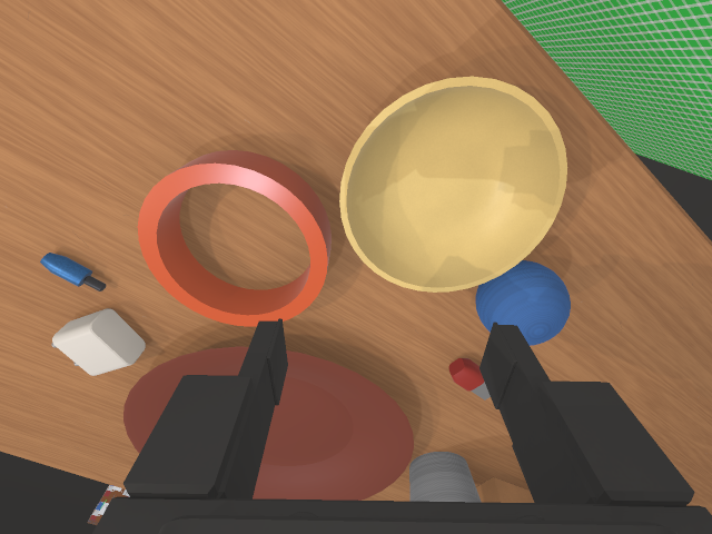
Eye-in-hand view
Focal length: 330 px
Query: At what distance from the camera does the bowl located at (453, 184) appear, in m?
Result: Its depth is about 0.165 m.
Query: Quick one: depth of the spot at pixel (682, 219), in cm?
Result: Maybe 17.7 cm.
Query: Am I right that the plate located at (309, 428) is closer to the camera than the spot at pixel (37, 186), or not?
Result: no
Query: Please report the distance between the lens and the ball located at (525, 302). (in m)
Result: About 0.158 m.
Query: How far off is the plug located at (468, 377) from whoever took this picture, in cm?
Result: 22.5 cm.
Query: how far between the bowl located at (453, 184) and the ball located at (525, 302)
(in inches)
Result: I get 2.6 in.
